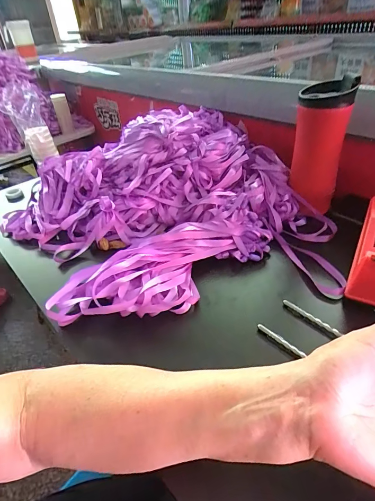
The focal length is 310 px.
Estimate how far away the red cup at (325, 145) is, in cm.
49.2
